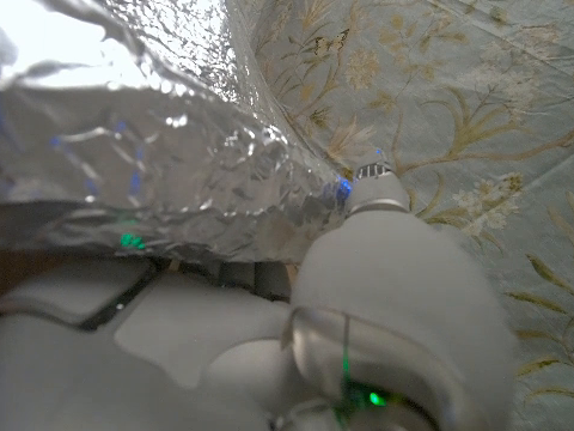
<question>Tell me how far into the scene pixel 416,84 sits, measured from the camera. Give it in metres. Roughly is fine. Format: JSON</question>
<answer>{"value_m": 0.52}</answer>
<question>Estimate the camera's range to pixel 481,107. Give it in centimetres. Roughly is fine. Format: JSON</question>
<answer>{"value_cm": 47}</answer>
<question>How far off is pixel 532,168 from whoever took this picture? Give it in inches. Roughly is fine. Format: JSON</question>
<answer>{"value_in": 17}</answer>
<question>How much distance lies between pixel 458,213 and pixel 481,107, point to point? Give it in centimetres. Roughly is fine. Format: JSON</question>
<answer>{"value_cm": 17}</answer>
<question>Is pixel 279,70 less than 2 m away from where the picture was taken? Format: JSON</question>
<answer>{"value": true}</answer>
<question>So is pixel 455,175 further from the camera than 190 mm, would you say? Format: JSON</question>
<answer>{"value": true}</answer>
